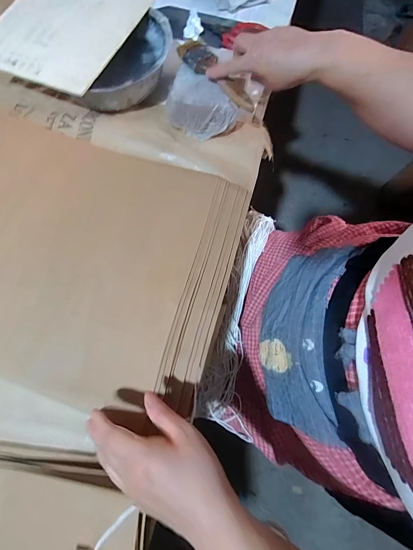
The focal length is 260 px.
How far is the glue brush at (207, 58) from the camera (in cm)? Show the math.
Opposite edges: (183, 42), (253, 111)
Physical size parallel to the image plane ≈ 15.7 cm
Size in the image = √((253 - 183)² + (111 - 42)²) = 98 px
Distance = focal length · physical size / size in the image = 260 · 15.7 / 98 = 41.7 cm
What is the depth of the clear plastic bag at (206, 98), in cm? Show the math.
Opposite edges: (168, 90), (233, 126)
Physical size parallel to the image plane ≈ 12.5 cm
Size in the image = √((233 - 168)² + (126 - 90)²) = 74 px
Distance = focal length · physical size / size in the image = 260 · 12.5 / 74 = 43.9 cm
